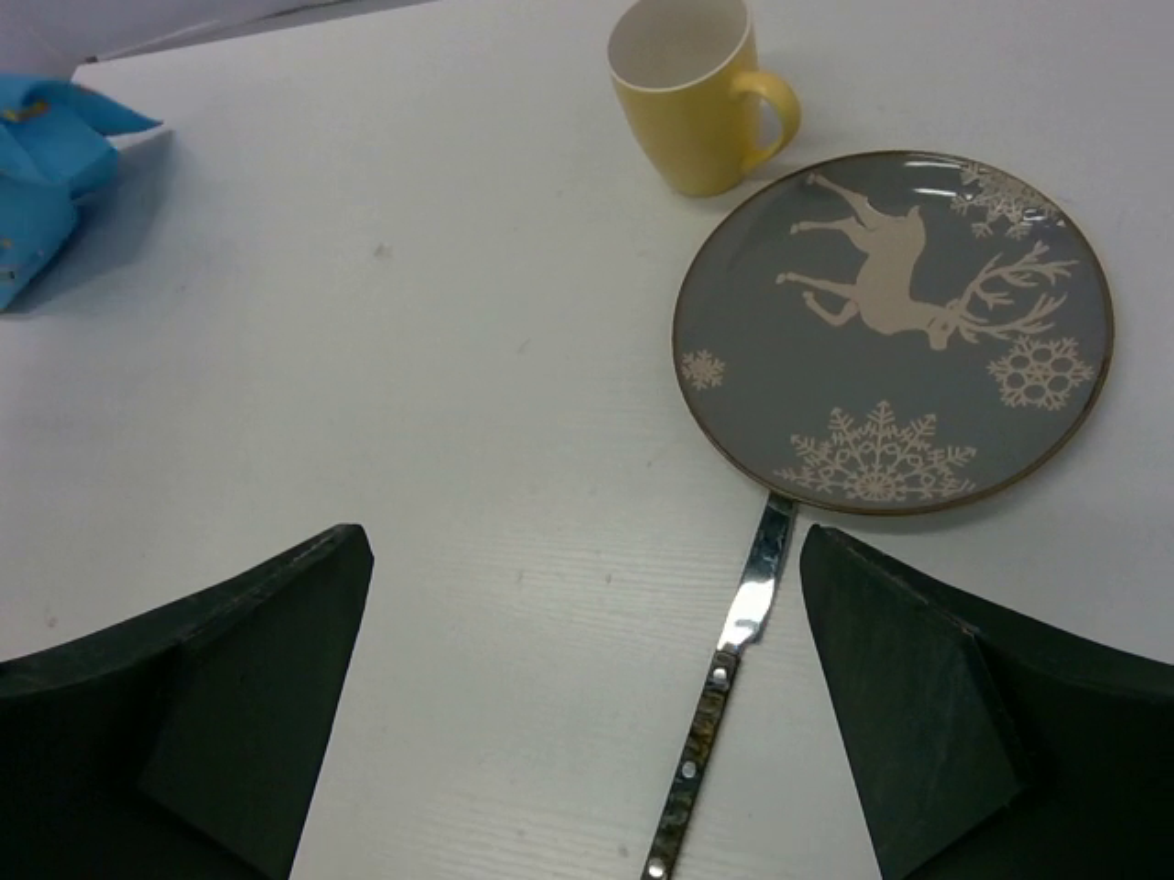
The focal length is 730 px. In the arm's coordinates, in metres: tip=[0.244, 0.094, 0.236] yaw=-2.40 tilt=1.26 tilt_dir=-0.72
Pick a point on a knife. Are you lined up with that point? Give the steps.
Knife: at (718, 701)
Spot straight below the gripper: (735, 650)
Error right in the image: about -0.010 m
Error up in the image: about -0.024 m
Image right, in the arm's axes = (cos(yaw), sin(yaw)) = (cos(-2.40), sin(-2.40)) = (-0.737, -0.675)
Image up, in the arm's axes = (-sin(yaw), cos(yaw)) = (0.675, -0.737)
Move = error right * image right + error up * image up = -0.010 * (-0.737, -0.675) + (-0.024) * (0.675, -0.737) = (-0.009, 0.024) m
Target = tip + move = (0.244, 0.094) + (-0.009, 0.024) = (0.235, 0.118) m
Distance to move = sqrt((-0.009)^2 + 0.024^2) = 0.026 m
Lined up (within 0.02 m)? 0.026 >= 0.02, so no
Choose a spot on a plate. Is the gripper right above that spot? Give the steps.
Plate: at (894, 327)
Spot straight below the gripper: (735, 650)
Error right in the image: about 0.096 m
Error up in the image: about 0.161 m
Image right, in the arm's axes = (cos(yaw), sin(yaw)) = (cos(-2.40), sin(-2.40)) = (-0.737, -0.675)
Image up, in the arm's axes = (-sin(yaw), cos(yaw)) = (0.675, -0.737)
Move = error right * image right + error up * image up = 0.096 * (-0.737, -0.675) + 0.161 * (0.675, -0.737) = (0.038, -0.183) m
Target = tip + move = (0.244, 0.094) + (0.038, -0.183) = (0.282, -0.089) m
Distance to move = sqrt(0.038^2 + (-0.183)^2) = 0.187 m
Lined up (within 0.02 m)? 0.187 >= 0.02, so no
